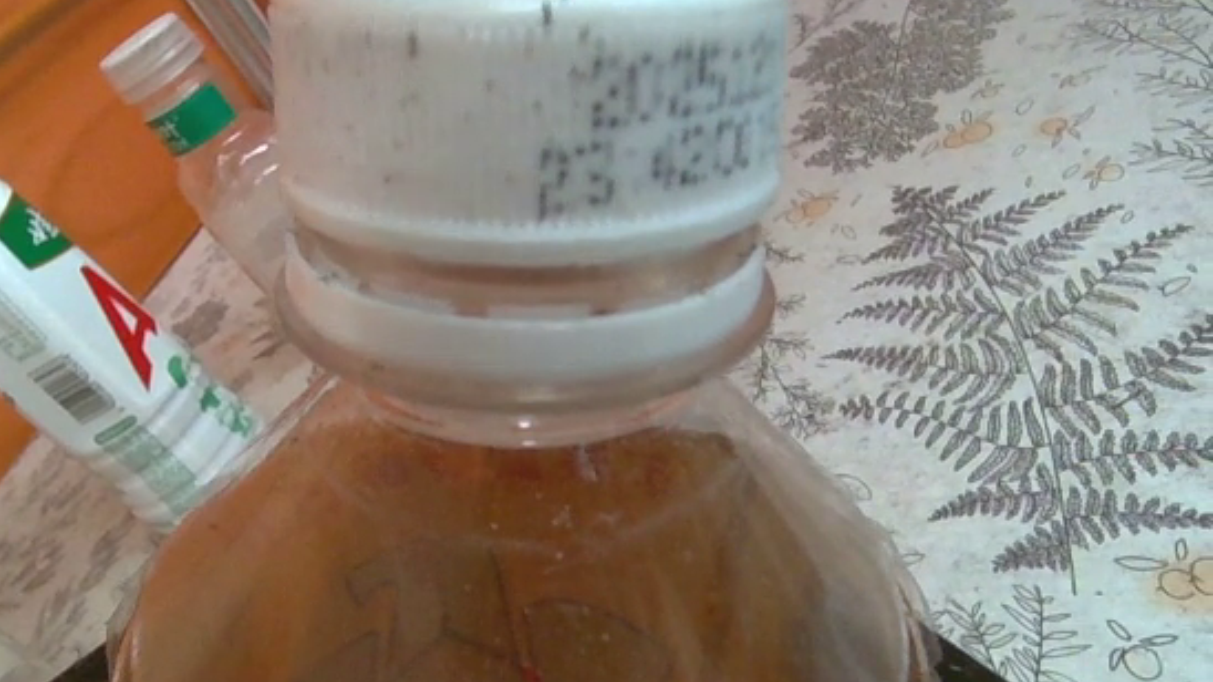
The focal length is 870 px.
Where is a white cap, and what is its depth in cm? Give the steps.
Position in the image: (153, 58)
Endpoints: (113, 87), (191, 28)
Size in the image = sqrt((191 - 113)**2 + (87 - 28)**2) = 98 px
True size ~ 4.0 cm
Distance from the camera = focal length * true size / size in the image = 870 * 4.0 / 98 = 35.5 cm
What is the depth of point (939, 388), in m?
0.238
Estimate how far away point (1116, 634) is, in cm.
17.4
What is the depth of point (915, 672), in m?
0.067
